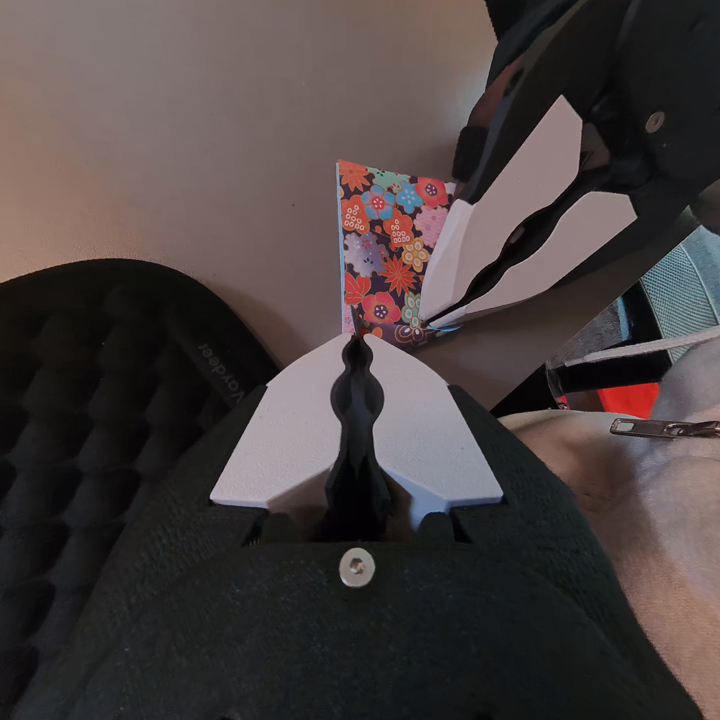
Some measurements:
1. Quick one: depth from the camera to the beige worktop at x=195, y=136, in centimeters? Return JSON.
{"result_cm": 13.5}
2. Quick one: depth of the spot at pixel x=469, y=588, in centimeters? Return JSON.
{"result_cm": 4.7}
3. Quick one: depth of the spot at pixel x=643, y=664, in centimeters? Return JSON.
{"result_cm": 4.3}
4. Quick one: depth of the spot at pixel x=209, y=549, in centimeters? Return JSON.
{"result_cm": 5.5}
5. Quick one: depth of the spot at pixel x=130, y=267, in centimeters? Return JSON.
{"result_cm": 10.8}
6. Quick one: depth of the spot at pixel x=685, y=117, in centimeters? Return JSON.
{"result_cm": 10.3}
